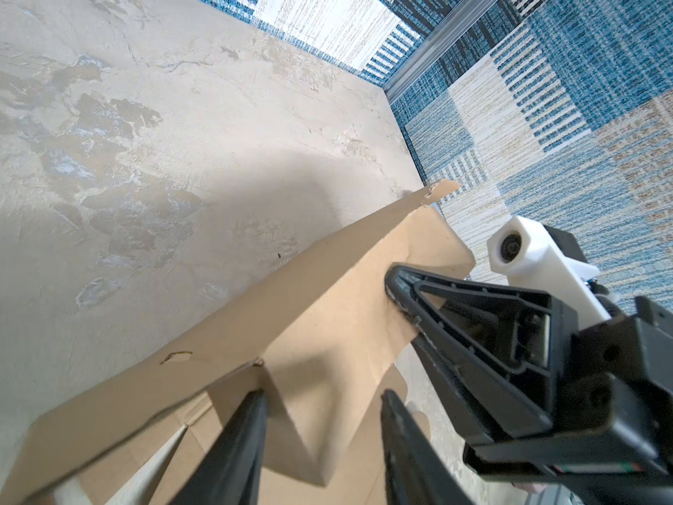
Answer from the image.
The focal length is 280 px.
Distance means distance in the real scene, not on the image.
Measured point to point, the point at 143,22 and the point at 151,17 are 1.4 cm apart.
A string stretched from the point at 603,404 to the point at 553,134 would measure 51.7 cm.
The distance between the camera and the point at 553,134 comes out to 48.0 cm.
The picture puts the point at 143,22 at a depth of 27.5 cm.
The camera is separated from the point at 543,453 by 11.6 cm.
